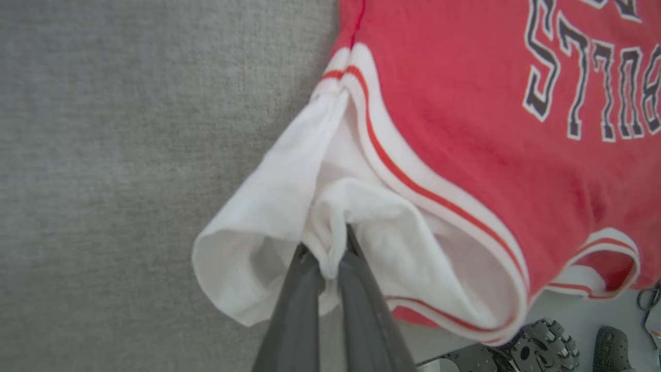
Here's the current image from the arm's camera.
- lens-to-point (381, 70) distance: 10.0 cm.
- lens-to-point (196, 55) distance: 8.0 cm.
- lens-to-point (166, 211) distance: 8.3 cm.
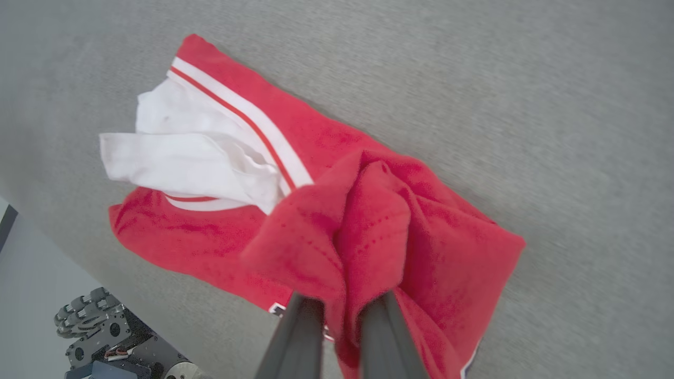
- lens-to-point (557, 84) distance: 16.6 cm.
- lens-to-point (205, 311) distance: 21.2 cm.
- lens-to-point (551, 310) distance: 15.3 cm.
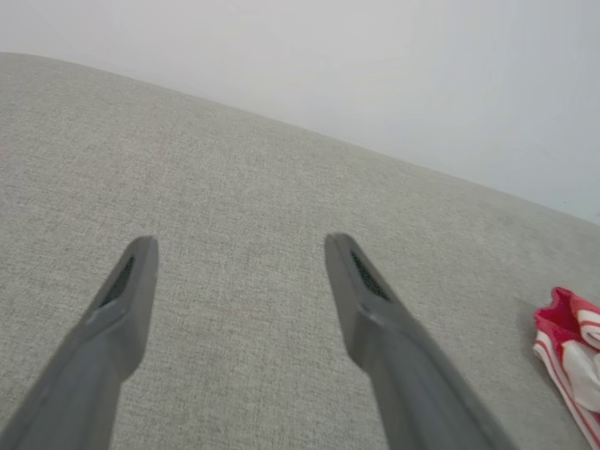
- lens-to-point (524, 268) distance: 33.9 cm.
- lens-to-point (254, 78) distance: 57.5 cm.
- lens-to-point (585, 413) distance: 24.2 cm.
